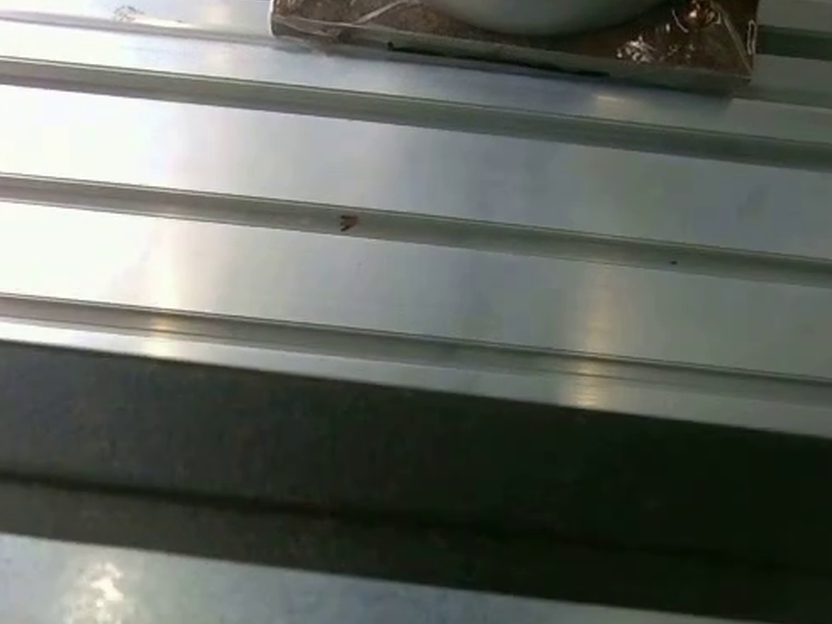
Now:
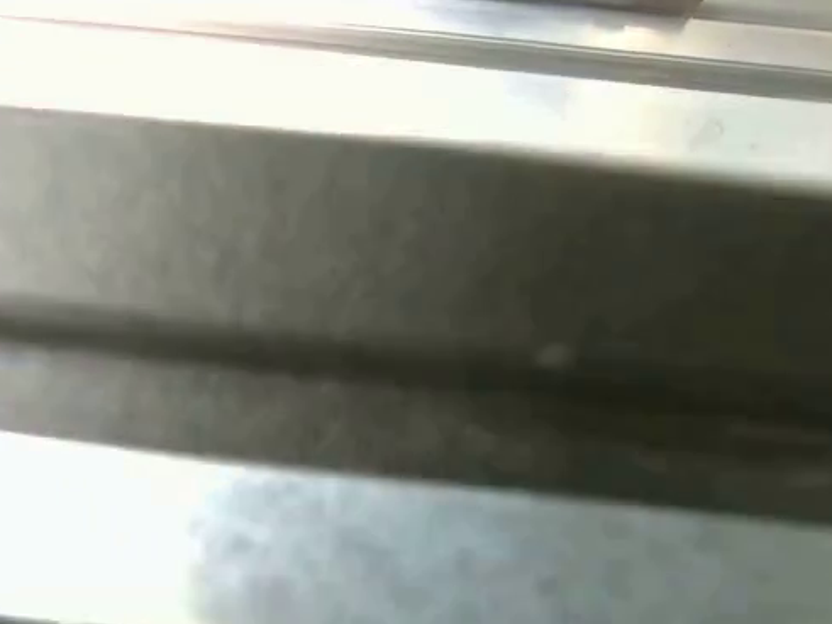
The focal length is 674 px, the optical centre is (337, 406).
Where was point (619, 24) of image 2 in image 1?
[669, 102]
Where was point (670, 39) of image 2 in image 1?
[715, 117]
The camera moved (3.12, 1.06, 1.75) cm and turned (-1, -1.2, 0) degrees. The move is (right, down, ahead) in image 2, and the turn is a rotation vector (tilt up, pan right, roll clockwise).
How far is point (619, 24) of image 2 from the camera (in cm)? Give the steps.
Same point in image 1: (669, 102)
Lens distortion: small
Corrected for the turn = (669, 102) rotated by (1, 1.2, 0) degrees = (690, 84)
Parallax in x = 690 - 619 = 71 px
Pixels from centre = 690 - 337 = 353 px
Depth = (focal length * move right - pixels from centre * move ahead) / parallax = (674 * 3.12 - 353 * 1.75) / 71 = (2102.88 - 617.75) / 71 = 1485.13 / 71 = 20.9 cm
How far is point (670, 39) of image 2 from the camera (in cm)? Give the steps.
Same point in image 1: (715, 117)
Lens distortion: small
Corrected for the turn = (715, 117) rotated by (1, 1.2, 0) degrees = (737, 99)
Parallax in x = 737 - 670 = 67 px
Pixels from centre = 737 - 337 = 400 px
Depth = (focal length * move right - pixels from centre * move ahead) / parallax = (674 * 3.12 - 400 * 1.75) / 67 = (2102.88 - 700) / 67 = 1402.88 / 67 = 20.9 cm
